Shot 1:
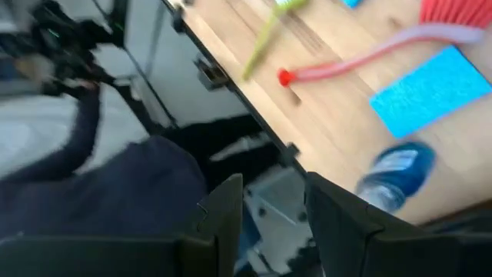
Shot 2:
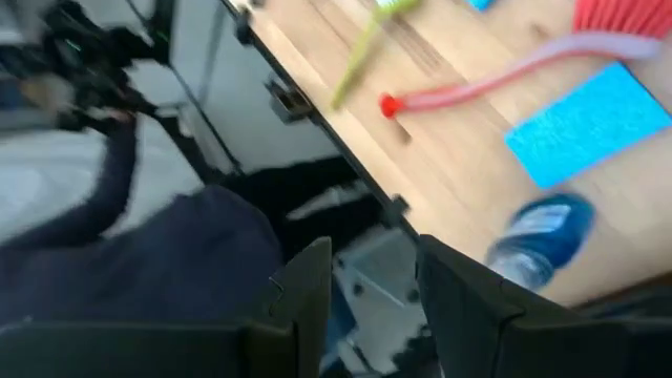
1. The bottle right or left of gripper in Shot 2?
Right.
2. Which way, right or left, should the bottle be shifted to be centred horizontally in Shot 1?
Left.
